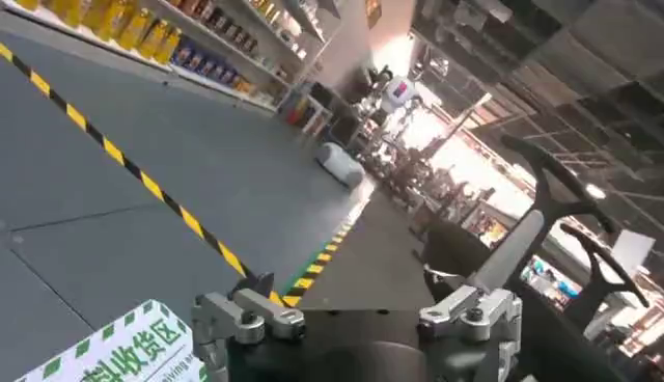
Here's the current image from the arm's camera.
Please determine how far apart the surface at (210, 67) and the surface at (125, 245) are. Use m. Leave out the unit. 2.27
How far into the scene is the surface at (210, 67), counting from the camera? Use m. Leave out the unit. 2.76
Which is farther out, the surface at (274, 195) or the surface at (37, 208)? surface at (274, 195)
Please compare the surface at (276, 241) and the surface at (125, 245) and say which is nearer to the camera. surface at (125, 245)
